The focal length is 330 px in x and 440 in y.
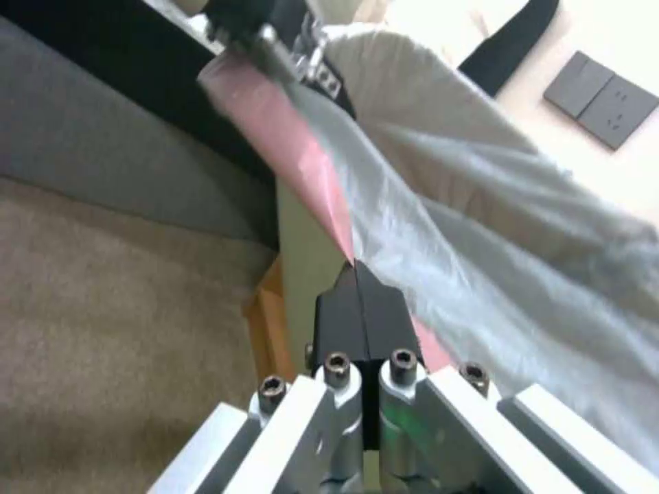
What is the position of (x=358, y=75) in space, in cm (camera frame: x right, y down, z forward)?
(2.2, -9.7, 25.0)

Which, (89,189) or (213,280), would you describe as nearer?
(89,189)

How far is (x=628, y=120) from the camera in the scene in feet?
2.02

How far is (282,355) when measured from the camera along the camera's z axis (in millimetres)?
661

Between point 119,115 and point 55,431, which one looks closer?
point 55,431

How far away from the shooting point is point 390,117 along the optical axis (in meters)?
0.25

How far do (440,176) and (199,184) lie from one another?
22.51 inches

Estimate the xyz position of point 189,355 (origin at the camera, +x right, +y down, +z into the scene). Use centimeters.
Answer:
(-24.4, 14.0, 58.5)

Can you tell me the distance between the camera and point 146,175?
605mm

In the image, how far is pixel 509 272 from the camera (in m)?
0.19

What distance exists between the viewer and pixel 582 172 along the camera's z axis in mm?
651

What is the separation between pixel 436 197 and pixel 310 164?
0.11 meters

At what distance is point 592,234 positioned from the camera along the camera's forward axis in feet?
0.58

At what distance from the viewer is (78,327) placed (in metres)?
0.48

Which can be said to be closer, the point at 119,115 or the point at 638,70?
the point at 119,115

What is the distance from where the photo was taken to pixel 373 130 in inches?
10.15

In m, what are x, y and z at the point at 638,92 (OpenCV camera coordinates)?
(0.572, -0.218, 0.615)

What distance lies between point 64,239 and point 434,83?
0.58 metres

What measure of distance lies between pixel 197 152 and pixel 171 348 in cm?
26.8

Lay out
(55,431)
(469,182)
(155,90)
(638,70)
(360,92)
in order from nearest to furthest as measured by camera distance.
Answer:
(469,182) → (360,92) → (55,431) → (155,90) → (638,70)

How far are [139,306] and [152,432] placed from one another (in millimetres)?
169

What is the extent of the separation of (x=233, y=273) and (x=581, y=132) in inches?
30.34

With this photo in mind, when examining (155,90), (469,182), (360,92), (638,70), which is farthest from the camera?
(638,70)
